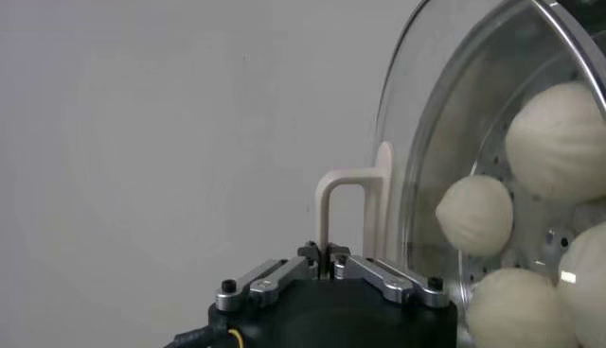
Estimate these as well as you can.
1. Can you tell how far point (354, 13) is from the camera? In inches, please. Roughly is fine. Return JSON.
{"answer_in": 19}
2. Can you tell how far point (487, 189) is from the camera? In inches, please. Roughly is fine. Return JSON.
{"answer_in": 11}
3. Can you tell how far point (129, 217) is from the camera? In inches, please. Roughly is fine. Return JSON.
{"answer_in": 21}
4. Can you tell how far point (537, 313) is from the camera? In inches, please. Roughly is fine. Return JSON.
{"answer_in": 7}
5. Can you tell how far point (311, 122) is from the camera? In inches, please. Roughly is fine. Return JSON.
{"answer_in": 20}
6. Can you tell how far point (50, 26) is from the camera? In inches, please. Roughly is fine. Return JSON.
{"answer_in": 20}
